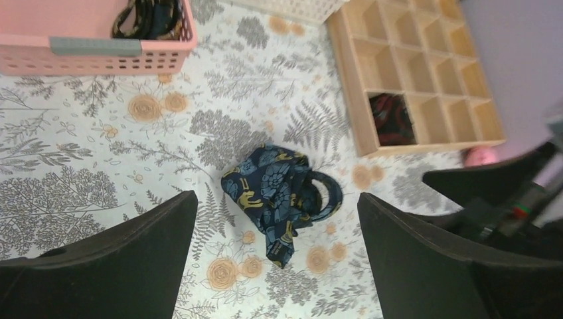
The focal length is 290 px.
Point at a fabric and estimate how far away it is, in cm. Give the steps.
Pixel: (268, 186)
Endpoints: (241, 163), (309, 226)
Size in the image = √((309 - 241)² + (226 - 163)²) = 93 px
Real size ≈ 12.1 cm
Distance from the camera = focal length × real size / size in the image = 290 × 12.1 / 93 = 37.7 cm
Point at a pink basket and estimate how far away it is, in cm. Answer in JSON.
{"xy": [57, 42], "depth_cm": 27.0}
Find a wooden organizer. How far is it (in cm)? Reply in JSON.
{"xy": [403, 46], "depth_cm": 60.3}
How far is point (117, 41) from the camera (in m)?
0.296
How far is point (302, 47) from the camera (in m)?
0.533
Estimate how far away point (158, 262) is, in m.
0.103
